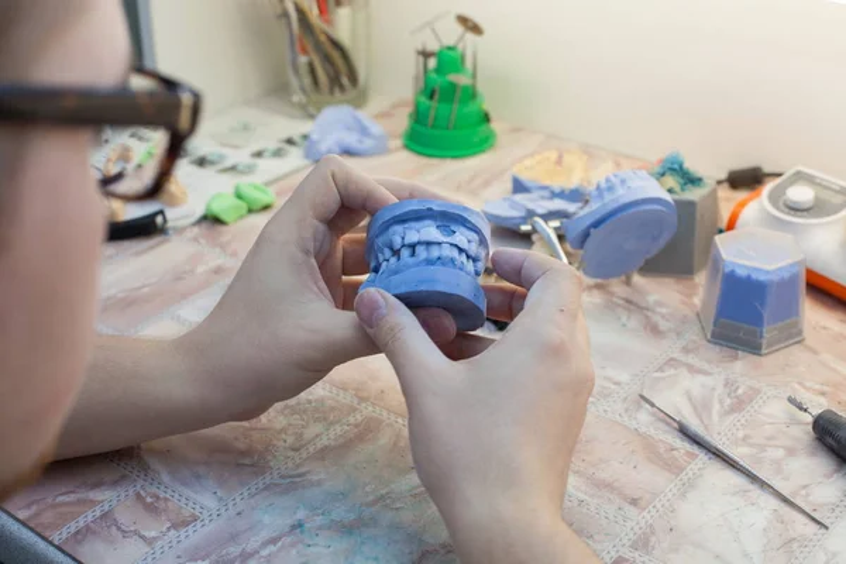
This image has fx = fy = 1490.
The distance between the lens and the plastic container located at (755,291) is 0.92 metres.
The blue plaster cast block located at (430,257) has a depth from the camera of 0.79 metres.
The blue plaster cast block located at (430,257) lies at a distance from the plastic container located at (755,291) of about 0.24 metres.
Depth comparison of the spot at pixel (756,21) and the metal probe tool located at (729,458): the farther is the spot at pixel (756,21).
Along the camera's viewing axis, the green plastic stand is 1.18 metres out.
The distance between the lens and the spot at pixel (206,7) is 1.24 metres.
Of the spot at pixel (654,253) and the spot at pixel (110,437), the one in front from the camera's view is the spot at pixel (110,437).
